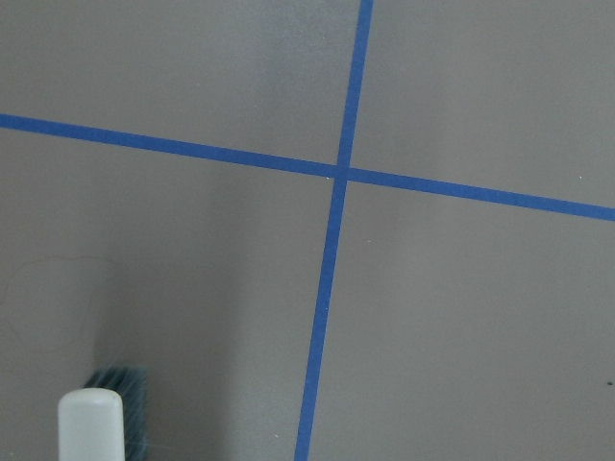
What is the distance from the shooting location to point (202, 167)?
0.328 m

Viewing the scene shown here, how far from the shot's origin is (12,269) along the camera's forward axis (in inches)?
12.48

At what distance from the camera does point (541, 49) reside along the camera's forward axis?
347mm

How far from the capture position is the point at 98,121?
324mm

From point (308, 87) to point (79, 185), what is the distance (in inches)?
7.20

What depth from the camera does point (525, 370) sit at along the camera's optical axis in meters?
0.338

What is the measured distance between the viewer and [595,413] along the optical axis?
0.340m

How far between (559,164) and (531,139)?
0.096ft

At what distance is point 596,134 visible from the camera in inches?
13.71

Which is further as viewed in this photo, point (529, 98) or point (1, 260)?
point (529, 98)

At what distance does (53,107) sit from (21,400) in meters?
0.211

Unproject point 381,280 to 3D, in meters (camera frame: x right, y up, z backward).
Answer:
(0.055, -0.039, -0.333)

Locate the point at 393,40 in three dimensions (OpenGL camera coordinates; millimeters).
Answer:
(65, 144, -340)

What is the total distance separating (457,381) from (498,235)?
115 mm

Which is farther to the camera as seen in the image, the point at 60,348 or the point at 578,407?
the point at 578,407

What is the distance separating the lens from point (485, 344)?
337mm

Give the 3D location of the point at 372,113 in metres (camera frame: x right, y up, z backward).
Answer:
(0.048, 0.088, -0.337)

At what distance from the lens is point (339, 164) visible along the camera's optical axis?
334 mm

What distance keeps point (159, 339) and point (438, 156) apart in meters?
0.249

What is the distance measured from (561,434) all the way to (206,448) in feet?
0.879
